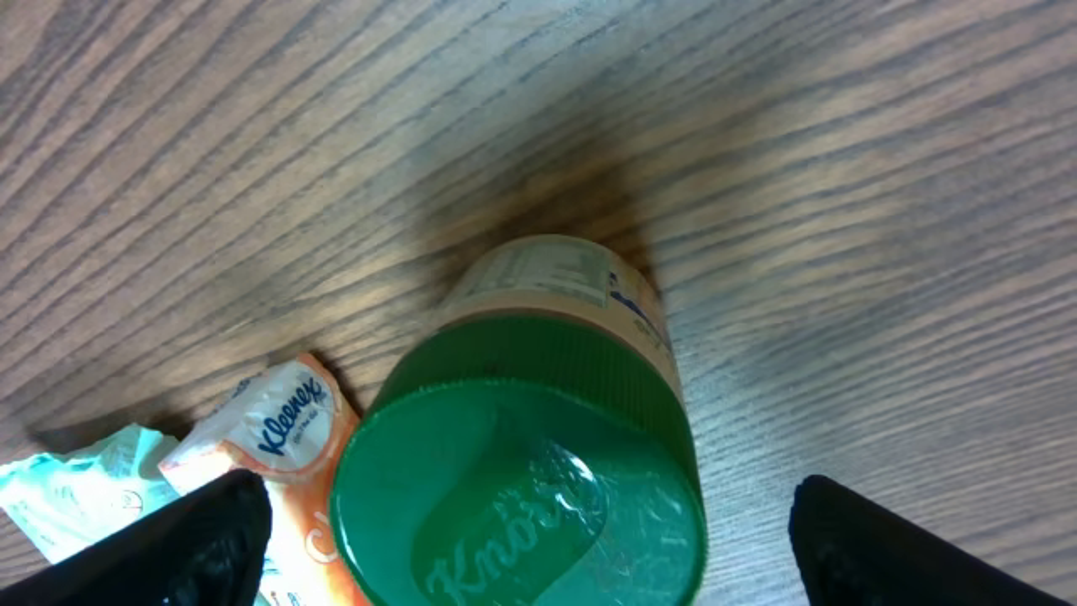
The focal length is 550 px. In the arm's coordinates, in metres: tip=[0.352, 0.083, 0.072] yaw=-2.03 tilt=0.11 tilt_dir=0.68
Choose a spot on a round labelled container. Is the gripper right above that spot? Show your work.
Round labelled container: pixel (517, 499)
Spot straight below the gripper: (533, 501)
Gap right in the image ~ -0.001 m
Gap up in the image ~ 0.005 m
Image right, in the arm's axes = (cos(yaw), sin(yaw)) = (cos(-2.03), sin(-2.03)) = (-0.443, -0.896)
Image up, in the arm's axes = (-sin(yaw), cos(yaw)) = (0.896, -0.443)
Move = gap right * image right + gap up * image up = -0.001 * (-0.443, -0.896) + 0.005 * (0.896, -0.443) = (0.005, -0.001) m
New position = tip + move = (0.352, 0.083) + (0.005, -0.001) = (0.357, 0.082) m
Length of the move = sqrt(0.005**2 + (-0.001)**2) = 0.005 m
Lined up (within 0.02 m)? 0.005 < 0.02, so yes
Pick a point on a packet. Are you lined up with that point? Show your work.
Packet: pixel (278, 430)
Spot straight below the gripper: (533, 501)
Gap right in the image ~ -0.077 m
Gap up in the image ~ -0.024 m (as if seen from straight overhead; perspective puts the point's pixel above the landing spot)
Image right, in the arm's axes = (cos(yaw), sin(yaw)) = (cos(-2.03), sin(-2.03)) = (-0.443, -0.896)
Image up, in the arm's axes = (-sin(yaw), cos(yaw)) = (0.896, -0.443)
Move = gap right * image right + gap up * image up = -0.077 * (-0.443, -0.896) + (-0.024) * (0.896, -0.443) = (0.013, 0.080) m
New position = tip + move = (0.352, 0.083) + (0.013, 0.080) = (0.365, 0.163) m
Length of the move = sqrt(0.013**2 + 0.080**2) = 0.081 m
Lined up (within 0.02 m)? 0.081 >= 0.02, so no
